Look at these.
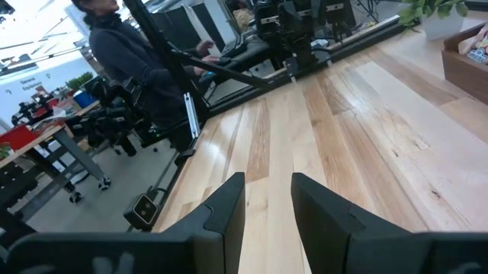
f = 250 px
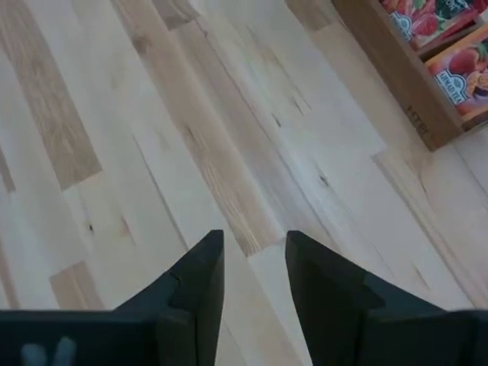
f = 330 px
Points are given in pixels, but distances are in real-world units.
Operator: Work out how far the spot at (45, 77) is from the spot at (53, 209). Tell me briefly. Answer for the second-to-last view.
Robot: Approximately 2.1 m.
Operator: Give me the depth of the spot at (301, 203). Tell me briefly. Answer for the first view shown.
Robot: Looks like 0.1 m.
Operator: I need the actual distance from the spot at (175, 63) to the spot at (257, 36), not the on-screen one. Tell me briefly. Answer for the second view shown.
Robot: Close to 0.1 m.
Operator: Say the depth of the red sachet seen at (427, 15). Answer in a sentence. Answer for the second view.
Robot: It's roughly 0.3 m from the lens.
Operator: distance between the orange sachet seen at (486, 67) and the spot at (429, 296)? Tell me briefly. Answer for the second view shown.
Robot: 0.2 m
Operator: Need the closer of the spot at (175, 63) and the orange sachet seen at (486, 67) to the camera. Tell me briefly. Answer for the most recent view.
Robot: The orange sachet seen at (486, 67), I think.
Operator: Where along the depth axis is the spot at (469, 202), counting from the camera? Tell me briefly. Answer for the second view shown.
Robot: Roughly 0.3 m.
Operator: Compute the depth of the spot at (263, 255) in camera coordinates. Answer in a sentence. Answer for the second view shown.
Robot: I'd estimate 0.3 m.
